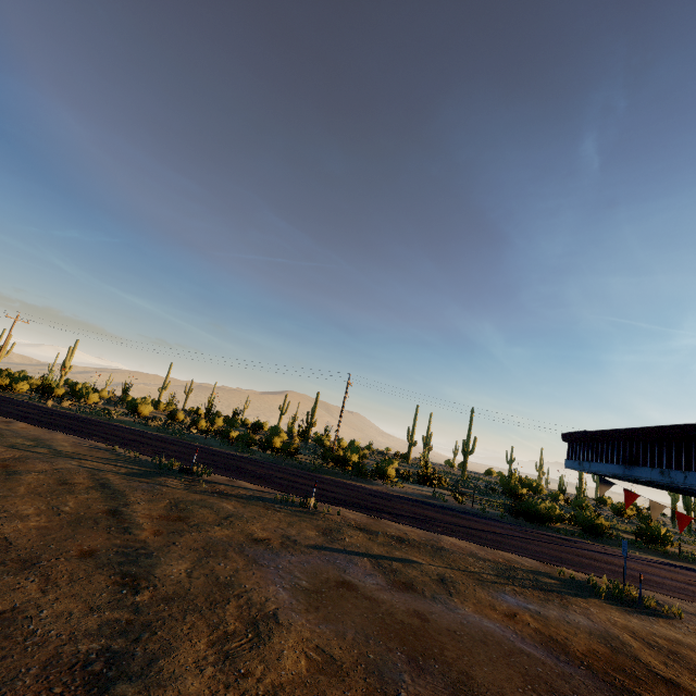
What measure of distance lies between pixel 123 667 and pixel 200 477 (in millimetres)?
12413

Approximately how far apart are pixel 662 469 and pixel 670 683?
250 inches

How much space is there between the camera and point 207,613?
6383mm

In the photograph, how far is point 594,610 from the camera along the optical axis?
10.5m

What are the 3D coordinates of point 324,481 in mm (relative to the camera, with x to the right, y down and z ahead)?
(-1535, 8745, 22844)

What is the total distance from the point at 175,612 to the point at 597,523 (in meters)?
27.3

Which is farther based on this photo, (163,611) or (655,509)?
(655,509)

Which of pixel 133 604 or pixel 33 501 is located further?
pixel 33 501

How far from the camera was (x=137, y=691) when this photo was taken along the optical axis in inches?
174

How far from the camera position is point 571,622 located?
30.8 ft

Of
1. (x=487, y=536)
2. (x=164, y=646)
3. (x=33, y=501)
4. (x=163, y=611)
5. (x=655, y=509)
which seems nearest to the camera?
(x=164, y=646)

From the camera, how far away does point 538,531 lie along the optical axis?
71.2 ft

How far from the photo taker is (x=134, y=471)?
15188 mm

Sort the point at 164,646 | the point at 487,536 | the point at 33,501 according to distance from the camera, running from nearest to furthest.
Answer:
the point at 164,646
the point at 33,501
the point at 487,536

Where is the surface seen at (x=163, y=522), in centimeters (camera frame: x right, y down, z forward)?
(-549, 520, 1036)

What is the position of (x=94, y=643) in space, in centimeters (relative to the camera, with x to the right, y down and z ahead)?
(-372, 433, 510)

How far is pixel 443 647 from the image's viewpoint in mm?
6961

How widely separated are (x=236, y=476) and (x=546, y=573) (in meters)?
14.3

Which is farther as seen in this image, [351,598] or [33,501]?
[33,501]

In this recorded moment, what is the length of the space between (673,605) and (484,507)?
606 inches

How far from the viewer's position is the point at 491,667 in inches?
263

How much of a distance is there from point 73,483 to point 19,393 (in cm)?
3456

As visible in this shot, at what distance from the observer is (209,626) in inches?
238
